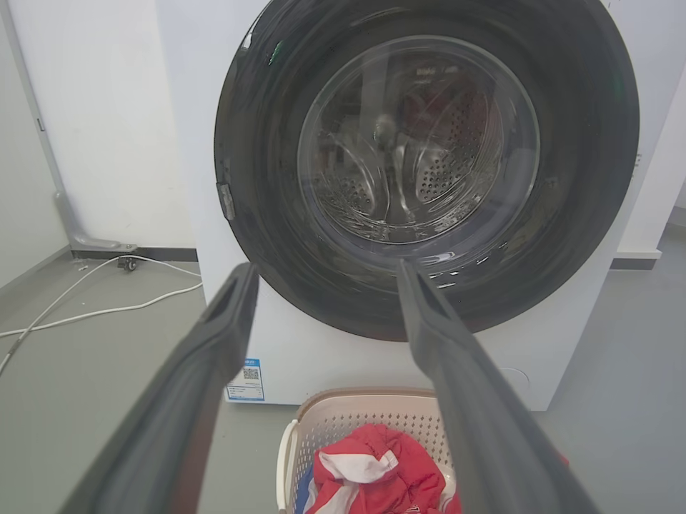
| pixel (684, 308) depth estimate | 98 cm |
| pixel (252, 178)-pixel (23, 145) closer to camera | pixel (252, 178) |
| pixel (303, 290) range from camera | 50 cm |
